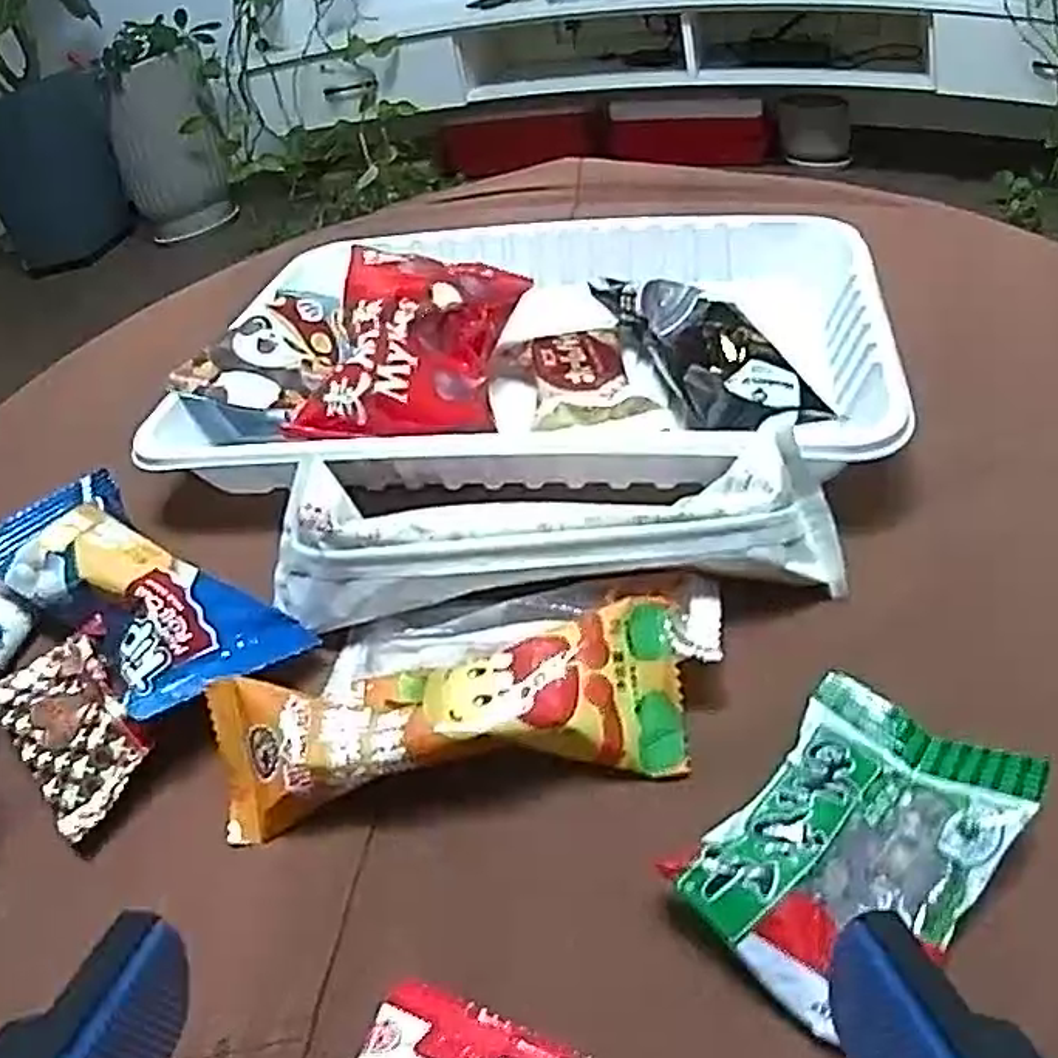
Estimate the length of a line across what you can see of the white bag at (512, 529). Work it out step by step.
True size ~ 15.9 cm
Edges: (280, 545), (829, 509)
Size in pixels = sqrt((829 - 280)**2 + (545 - 509)**2) = 550 px
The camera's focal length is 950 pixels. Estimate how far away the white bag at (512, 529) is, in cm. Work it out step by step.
Depth = focal length * true size / size in pixels = 950 * 15.9 / 550 = 27.5 cm
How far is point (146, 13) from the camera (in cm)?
200.5
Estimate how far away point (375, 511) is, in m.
0.326
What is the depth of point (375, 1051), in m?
0.182
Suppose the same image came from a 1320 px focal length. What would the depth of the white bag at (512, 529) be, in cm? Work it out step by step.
Depth = focal length * true size / size in pixels = 1320 * 15.9 / 550 = 38.2 cm
